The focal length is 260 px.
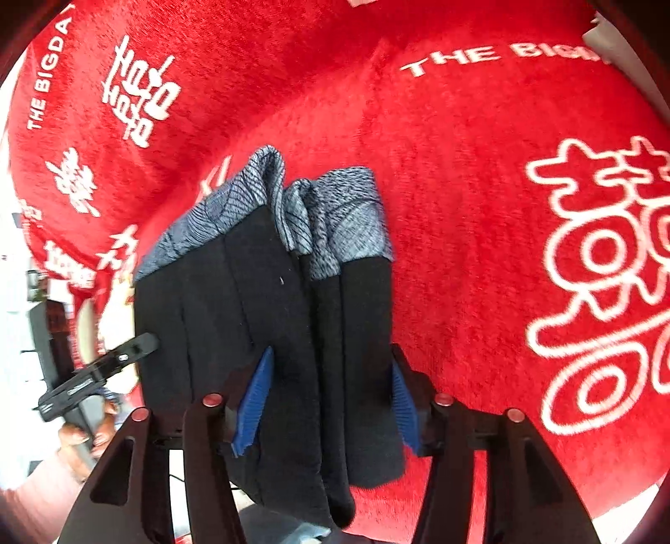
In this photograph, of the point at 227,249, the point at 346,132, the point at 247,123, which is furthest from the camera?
the point at 247,123

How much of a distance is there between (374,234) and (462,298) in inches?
2.22

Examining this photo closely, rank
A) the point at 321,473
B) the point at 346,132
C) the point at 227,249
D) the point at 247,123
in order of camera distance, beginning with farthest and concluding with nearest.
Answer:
the point at 247,123 > the point at 346,132 > the point at 227,249 > the point at 321,473

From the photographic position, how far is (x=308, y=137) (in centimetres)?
21.5

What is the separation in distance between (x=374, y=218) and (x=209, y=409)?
0.107 metres

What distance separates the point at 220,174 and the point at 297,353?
0.305m

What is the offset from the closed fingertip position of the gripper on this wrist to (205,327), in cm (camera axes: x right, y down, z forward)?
(-7.6, -1.1, 1.2)

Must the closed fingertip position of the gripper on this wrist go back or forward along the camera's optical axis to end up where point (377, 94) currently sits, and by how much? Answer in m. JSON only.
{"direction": "forward", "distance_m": 0.047}

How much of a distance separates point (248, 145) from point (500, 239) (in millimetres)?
293

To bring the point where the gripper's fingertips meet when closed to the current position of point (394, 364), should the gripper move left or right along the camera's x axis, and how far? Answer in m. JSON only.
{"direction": "right", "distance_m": 0.025}

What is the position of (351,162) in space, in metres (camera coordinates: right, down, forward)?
(0.016, -0.092, 0.179)

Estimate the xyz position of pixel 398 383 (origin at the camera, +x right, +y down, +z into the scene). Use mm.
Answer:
(26, 38, 92)

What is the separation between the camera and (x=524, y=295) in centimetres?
10.2

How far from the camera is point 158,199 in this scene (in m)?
0.411

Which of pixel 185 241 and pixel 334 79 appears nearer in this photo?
pixel 185 241

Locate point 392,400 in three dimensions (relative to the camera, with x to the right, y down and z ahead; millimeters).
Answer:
(26, 48, 97)

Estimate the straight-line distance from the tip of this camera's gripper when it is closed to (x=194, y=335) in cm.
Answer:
9.0

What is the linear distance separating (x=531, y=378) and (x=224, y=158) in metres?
0.404

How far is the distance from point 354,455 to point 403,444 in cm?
2.5

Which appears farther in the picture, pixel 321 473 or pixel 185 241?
pixel 185 241

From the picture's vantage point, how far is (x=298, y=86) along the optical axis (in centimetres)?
22.8

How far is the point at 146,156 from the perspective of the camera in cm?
29.8

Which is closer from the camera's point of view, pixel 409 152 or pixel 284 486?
pixel 284 486

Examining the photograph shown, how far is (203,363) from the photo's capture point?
142 millimetres

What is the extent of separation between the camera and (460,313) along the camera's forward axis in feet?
0.393

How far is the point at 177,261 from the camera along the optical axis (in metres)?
0.163

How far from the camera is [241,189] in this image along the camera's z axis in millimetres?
118
